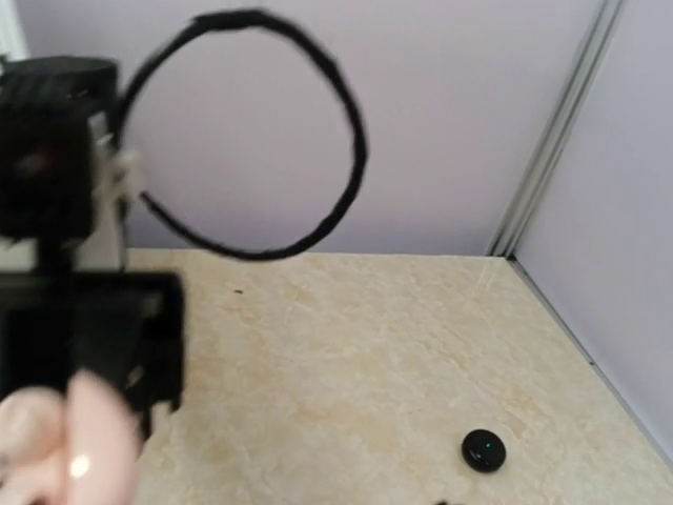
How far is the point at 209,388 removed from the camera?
21.15 inches

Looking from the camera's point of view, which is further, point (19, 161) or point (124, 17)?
point (124, 17)

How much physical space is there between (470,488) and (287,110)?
0.506 metres

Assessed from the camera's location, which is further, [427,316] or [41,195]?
[427,316]

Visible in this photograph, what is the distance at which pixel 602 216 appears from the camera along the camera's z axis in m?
0.759

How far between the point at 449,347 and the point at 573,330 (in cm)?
26.3

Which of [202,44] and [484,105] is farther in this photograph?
[484,105]

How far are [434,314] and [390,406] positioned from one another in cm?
19.6

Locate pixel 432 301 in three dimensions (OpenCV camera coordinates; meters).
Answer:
(0.145, 0.069, 0.757)

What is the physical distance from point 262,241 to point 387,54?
0.330 meters

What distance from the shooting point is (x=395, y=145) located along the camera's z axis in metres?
0.778

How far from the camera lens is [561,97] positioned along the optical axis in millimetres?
806

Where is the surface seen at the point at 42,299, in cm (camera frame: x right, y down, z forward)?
(-9.8, 1.6, 16.9)

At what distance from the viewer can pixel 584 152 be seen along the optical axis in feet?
2.599

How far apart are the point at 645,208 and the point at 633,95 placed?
0.167 meters

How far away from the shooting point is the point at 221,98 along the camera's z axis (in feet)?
2.157

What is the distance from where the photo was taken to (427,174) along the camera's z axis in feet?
2.718

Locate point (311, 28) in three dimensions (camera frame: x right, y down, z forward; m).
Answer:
(-0.024, -0.278, 0.637)

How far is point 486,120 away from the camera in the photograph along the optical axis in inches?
31.39

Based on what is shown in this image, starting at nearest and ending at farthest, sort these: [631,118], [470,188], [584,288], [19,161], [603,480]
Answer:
[19,161]
[603,480]
[631,118]
[584,288]
[470,188]

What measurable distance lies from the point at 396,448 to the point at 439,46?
0.518 m

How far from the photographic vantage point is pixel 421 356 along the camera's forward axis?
0.657 meters

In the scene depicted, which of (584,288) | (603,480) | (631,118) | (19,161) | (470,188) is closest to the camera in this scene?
(19,161)
